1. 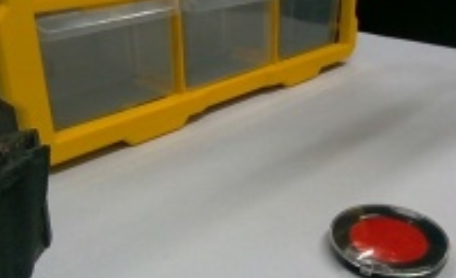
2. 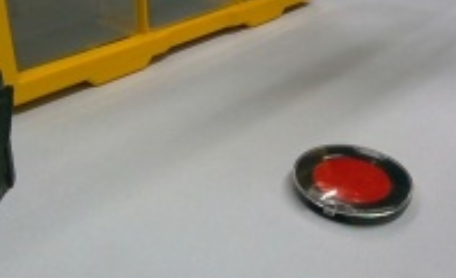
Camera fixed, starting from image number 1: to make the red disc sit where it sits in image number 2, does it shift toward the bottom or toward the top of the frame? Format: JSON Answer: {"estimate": "toward the top"}
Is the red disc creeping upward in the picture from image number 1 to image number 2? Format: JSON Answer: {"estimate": "yes"}
